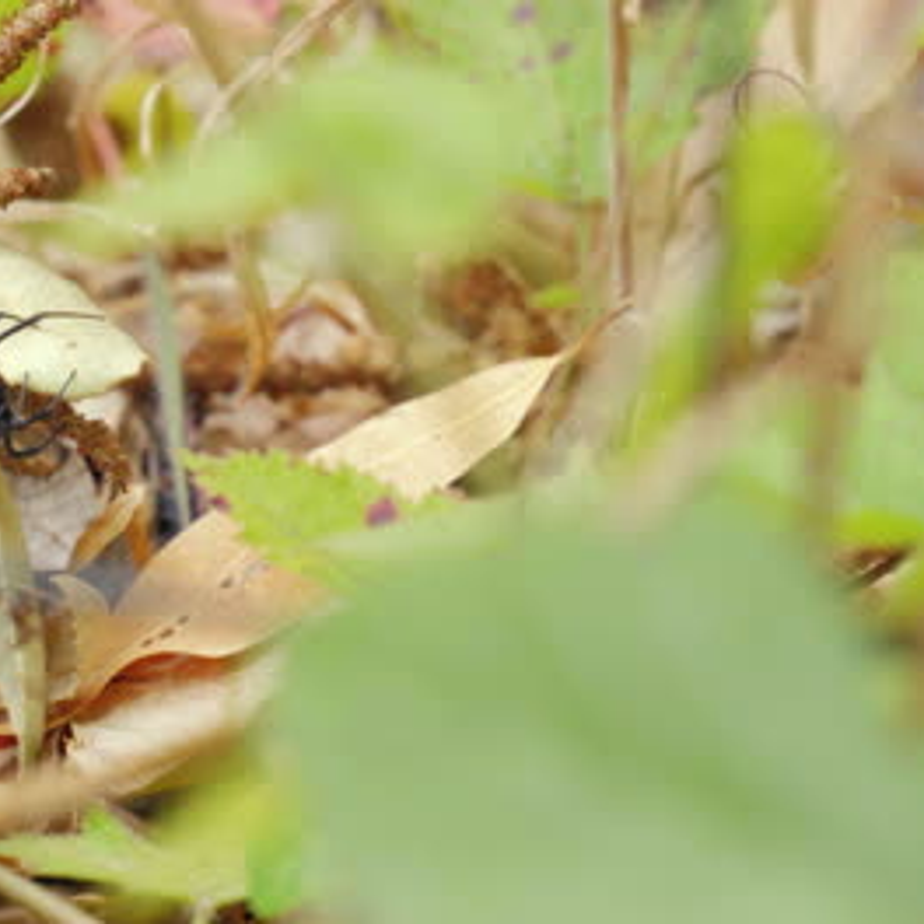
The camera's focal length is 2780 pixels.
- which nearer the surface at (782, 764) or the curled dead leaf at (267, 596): The surface at (782, 764)
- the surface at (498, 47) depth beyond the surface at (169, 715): 83 millimetres
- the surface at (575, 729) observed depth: 231 millimetres
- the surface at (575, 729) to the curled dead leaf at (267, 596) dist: 162 millimetres
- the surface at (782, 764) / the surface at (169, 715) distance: 161 millimetres
